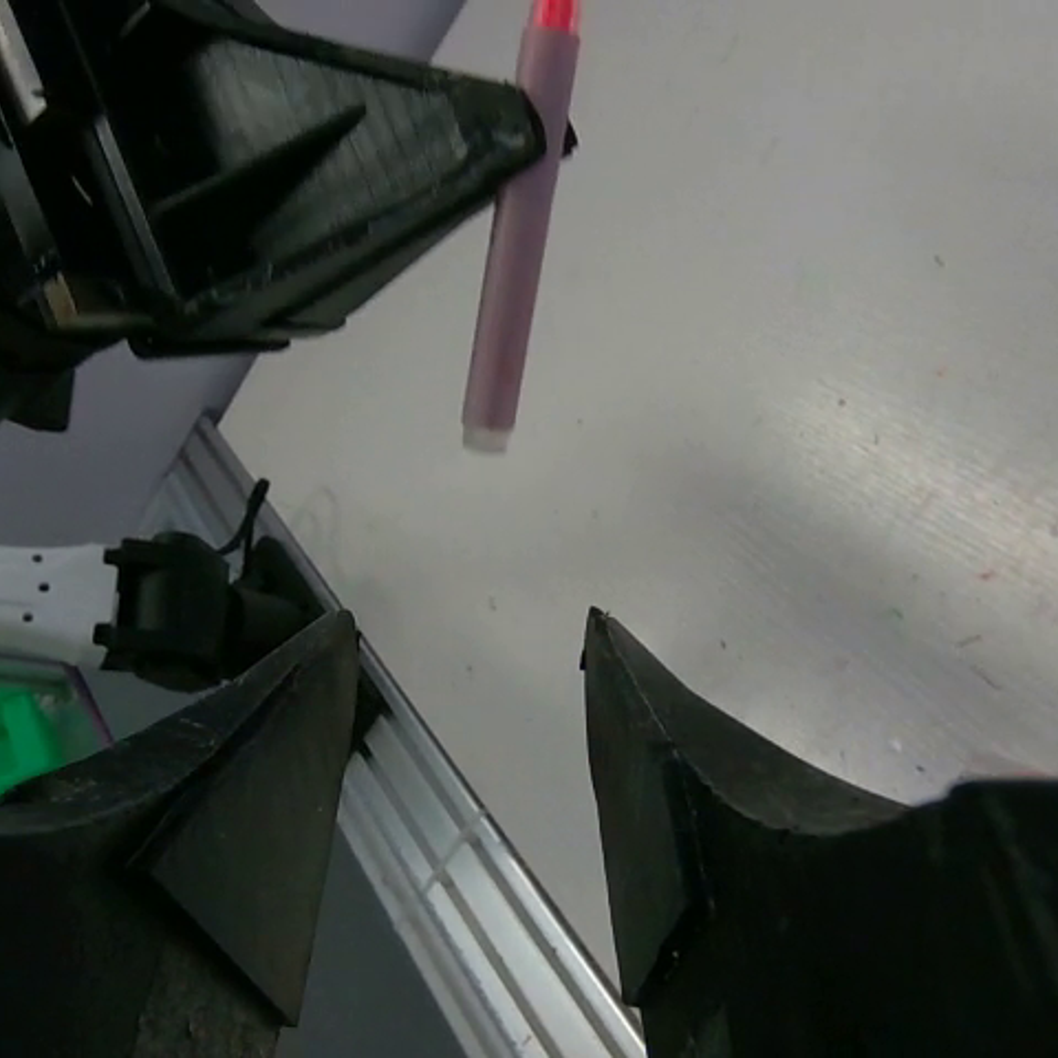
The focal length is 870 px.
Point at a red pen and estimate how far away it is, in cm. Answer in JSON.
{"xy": [547, 71], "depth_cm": 15.4}
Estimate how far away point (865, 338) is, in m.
0.41
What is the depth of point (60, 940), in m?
0.06
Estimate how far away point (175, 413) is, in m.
0.80
